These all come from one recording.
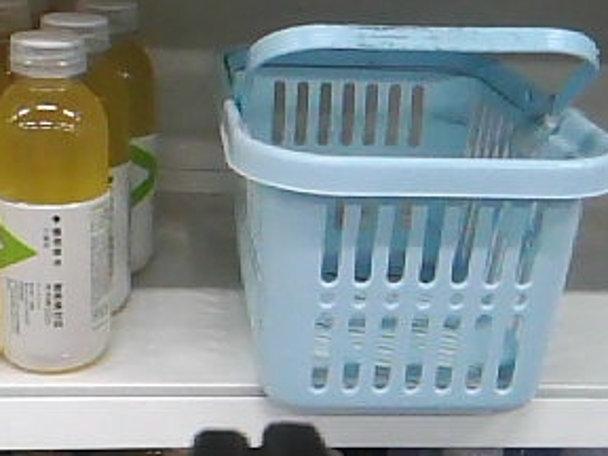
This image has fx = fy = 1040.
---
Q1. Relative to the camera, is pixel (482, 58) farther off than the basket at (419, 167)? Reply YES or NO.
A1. YES

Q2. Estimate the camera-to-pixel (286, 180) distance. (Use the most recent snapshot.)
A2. Roughly 0.491 m

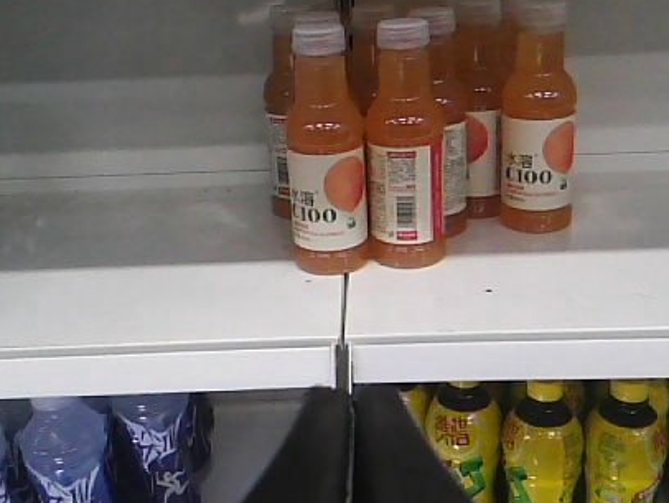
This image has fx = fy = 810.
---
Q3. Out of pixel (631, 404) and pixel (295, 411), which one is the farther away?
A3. Pixel (295, 411)

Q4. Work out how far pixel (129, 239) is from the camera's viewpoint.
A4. Roughly 0.780 m

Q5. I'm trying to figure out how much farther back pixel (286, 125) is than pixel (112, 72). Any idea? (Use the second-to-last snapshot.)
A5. Roughly 0.118 m

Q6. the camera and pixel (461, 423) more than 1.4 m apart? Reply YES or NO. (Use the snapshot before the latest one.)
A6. NO

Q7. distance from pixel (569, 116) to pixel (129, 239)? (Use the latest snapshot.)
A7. Roughly 0.415 m

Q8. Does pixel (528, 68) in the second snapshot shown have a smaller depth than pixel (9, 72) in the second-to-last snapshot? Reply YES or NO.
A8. NO

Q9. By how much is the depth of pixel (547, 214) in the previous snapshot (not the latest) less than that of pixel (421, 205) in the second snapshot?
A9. 0.144 m

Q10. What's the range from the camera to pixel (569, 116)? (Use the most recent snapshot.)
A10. Roughly 0.705 m

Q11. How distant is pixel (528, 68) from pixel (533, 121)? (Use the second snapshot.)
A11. Roughly 0.046 m

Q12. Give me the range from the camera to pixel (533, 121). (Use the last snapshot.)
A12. Roughly 0.702 m

